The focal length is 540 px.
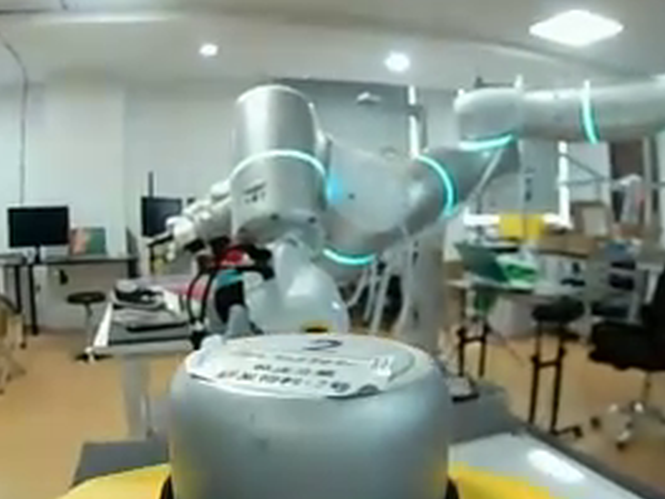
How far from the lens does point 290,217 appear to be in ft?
1.594

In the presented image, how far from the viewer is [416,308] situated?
8.131ft

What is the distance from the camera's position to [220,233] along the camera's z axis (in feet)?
5.593

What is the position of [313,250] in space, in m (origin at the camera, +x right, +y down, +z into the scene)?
(-0.018, 0.001, 0.513)

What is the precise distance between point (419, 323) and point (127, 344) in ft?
4.770

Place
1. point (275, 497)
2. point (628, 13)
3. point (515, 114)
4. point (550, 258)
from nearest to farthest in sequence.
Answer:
1. point (275, 497)
2. point (515, 114)
3. point (628, 13)
4. point (550, 258)

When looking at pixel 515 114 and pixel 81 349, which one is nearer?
pixel 515 114

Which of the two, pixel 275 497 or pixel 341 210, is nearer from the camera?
pixel 275 497

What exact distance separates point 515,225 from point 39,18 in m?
4.512

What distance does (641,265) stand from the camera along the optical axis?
354.6cm

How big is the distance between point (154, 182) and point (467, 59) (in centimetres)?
319.1

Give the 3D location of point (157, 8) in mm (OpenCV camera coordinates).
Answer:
(-1270, -1756, 3463)

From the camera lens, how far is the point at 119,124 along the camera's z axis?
4758 mm

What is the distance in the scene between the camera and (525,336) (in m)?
4.060

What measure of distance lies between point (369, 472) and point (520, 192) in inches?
202.71

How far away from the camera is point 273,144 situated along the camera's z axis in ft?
1.717

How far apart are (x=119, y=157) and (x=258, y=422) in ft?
17.061

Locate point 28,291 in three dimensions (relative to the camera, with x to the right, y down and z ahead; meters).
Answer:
(-2.803, 0.392, 4.366)

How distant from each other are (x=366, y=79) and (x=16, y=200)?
146.00 inches

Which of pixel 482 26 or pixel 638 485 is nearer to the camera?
pixel 638 485

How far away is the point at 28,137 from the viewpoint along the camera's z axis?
4423 millimetres

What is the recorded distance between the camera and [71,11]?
3.245m

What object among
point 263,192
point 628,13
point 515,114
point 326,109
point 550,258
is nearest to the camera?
point 263,192
